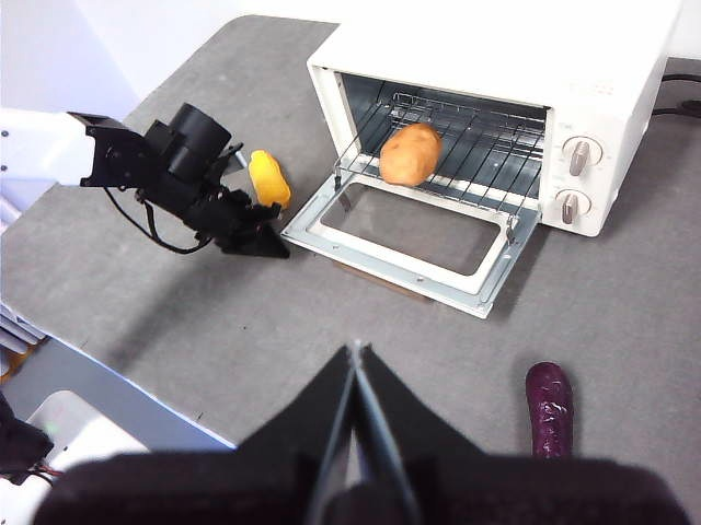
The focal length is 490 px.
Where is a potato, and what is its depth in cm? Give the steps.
Position in the image: (411, 152)
Edge pixels: (410, 124), (410, 186)
Size in pixels = 186 − 124 = 62 px
True size ≈ 7.7 cm
Depth = focal length × true size ÷ size in pixels = 490 × 7.7 ÷ 62 = 60.9 cm
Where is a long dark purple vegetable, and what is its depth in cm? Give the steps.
Position in the image: (550, 421)
Edge pixels: (529, 411), (573, 408)
Size in pixels = √((573 − 529)² + (411 − 408)²) = 44 px
True size ≈ 4.0 cm
Depth = focal length × true size ÷ size in pixels = 490 × 4.0 ÷ 44 = 44.5 cm
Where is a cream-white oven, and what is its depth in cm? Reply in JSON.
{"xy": [516, 44], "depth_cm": 53.1}
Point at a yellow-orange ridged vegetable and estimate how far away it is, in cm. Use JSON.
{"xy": [268, 179], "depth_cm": 73.2}
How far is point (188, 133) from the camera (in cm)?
52.2
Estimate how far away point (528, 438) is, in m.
0.49
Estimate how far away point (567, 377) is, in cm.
51.6
